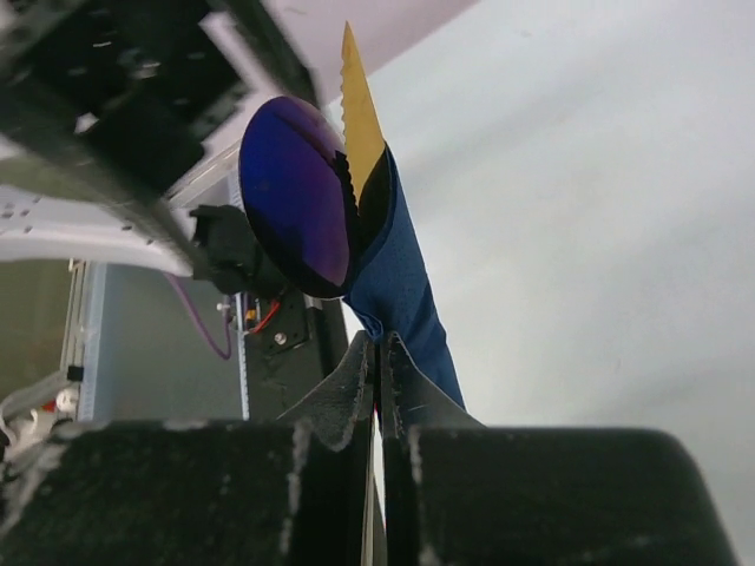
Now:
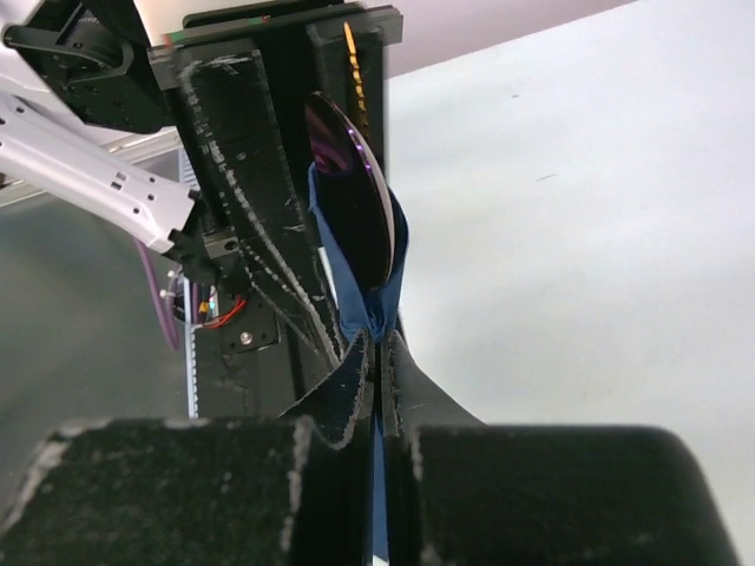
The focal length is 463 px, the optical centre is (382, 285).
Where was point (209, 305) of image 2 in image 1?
[254, 312]
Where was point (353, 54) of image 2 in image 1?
moved
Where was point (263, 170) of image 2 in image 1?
moved
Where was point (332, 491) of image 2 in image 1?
on the gripper
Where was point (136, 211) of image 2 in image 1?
[149, 242]
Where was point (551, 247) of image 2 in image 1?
[575, 197]
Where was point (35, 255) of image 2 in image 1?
[138, 286]
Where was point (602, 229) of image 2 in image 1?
[637, 164]
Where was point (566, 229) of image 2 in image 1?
[593, 173]
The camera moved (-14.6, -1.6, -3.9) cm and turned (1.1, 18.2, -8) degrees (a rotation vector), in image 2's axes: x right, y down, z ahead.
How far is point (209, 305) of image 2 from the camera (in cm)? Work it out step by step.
Match in image 1: (254, 312)
Lens distortion: small
Without the rotation = (254, 312) rotated by (-1.1, -18.2, 8) degrees = (70, 294)
Disparity in x = 70 - 209 = -139 px
Pixels from centre = 70 - 382 = -312 px
Depth = (focal length × move right - pixels from centre × move ahead) / disparity = (463 × (-14.6) - (-312) × (-3.9)) / (-139) = (-6759.8 - 1216.8) / (-139) = -7976.6 / (-139) = 57.4 cm
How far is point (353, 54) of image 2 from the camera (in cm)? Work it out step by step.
Match in image 1: it moved, so can't triangulate
Estimated depth ≈ 13.2 cm
